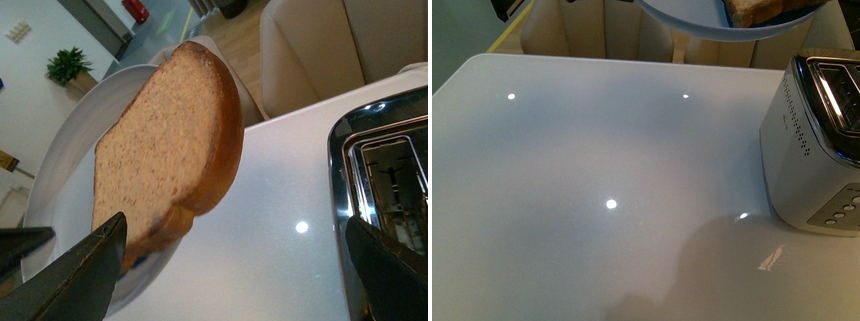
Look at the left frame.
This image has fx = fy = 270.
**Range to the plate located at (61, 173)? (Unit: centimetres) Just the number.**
26.8

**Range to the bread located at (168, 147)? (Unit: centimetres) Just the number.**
13.4

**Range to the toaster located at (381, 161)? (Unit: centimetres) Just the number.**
26.1

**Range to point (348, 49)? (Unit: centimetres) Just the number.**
65.4

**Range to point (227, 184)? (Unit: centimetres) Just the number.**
11.3

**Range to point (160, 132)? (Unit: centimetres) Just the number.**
14.5

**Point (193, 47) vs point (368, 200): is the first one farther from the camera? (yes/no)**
No

